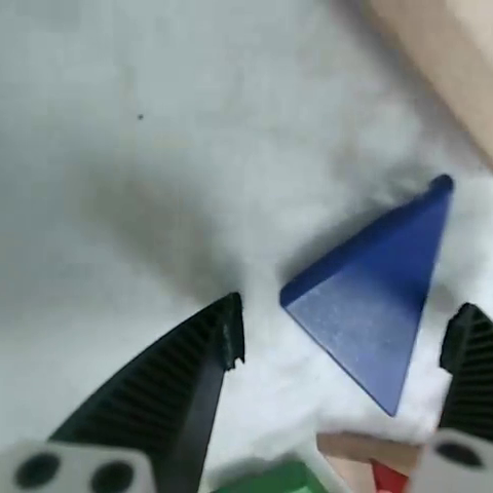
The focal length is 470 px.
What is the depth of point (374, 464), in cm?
15.0
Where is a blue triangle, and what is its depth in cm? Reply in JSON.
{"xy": [373, 299], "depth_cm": 12.9}
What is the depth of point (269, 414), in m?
0.151
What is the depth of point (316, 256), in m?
0.130
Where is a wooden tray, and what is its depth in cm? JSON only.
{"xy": [465, 73], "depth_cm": 10.4}
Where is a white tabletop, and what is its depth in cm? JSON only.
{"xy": [86, 154], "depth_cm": 11.8}
